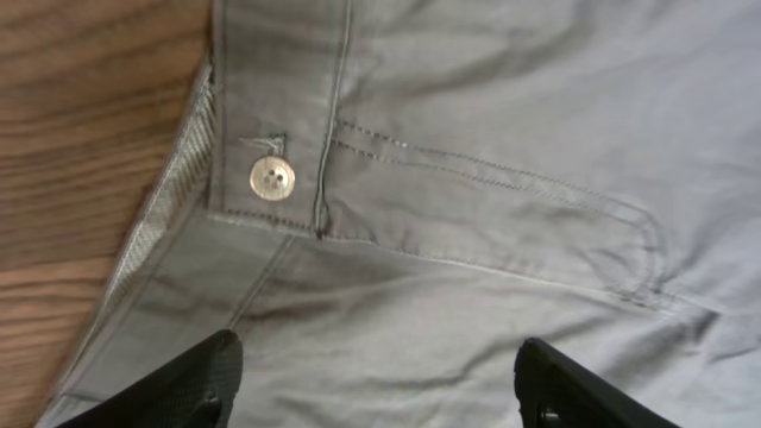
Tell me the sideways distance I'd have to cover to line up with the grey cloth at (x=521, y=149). right 60 millimeters
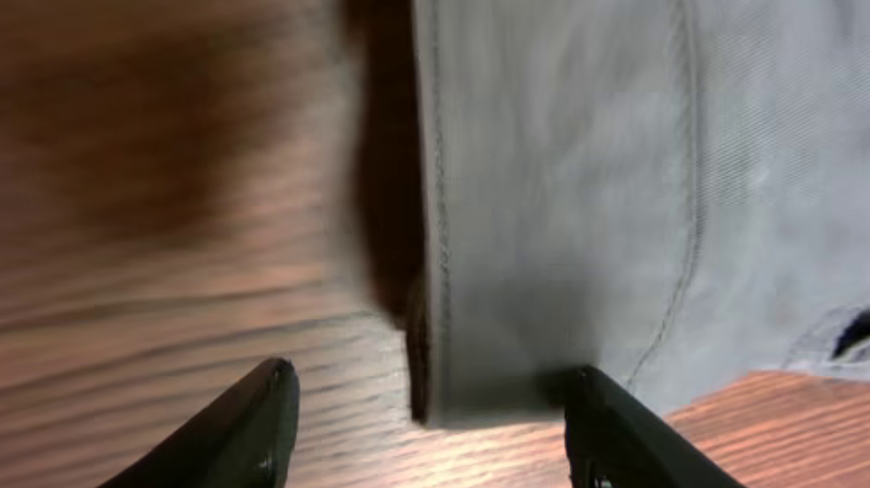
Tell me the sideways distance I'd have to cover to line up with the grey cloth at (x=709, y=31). right 58 millimeters
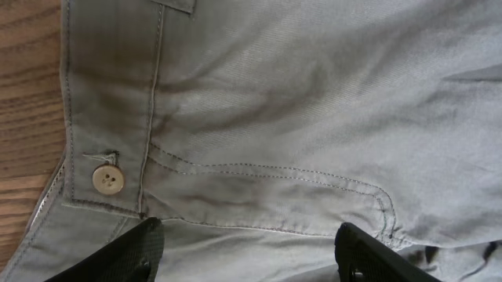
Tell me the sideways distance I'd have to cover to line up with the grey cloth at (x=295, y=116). right 27 millimeters
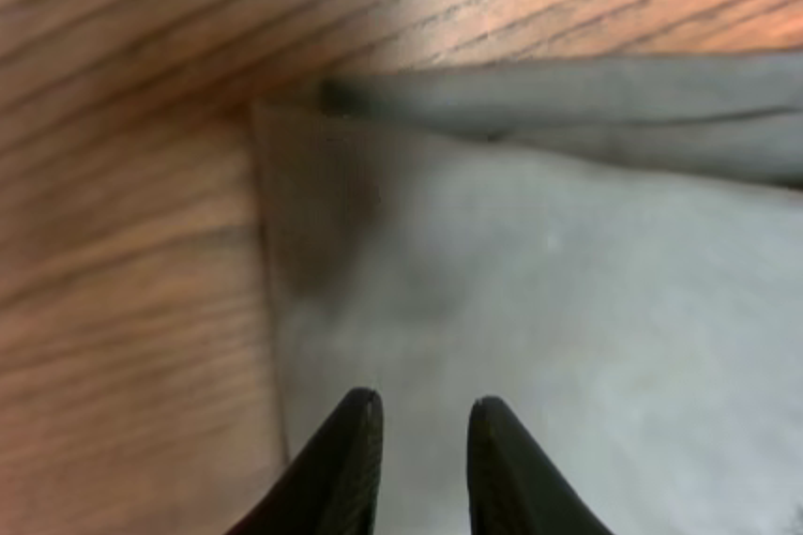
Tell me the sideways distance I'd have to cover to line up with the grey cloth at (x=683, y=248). right 66 millimeters
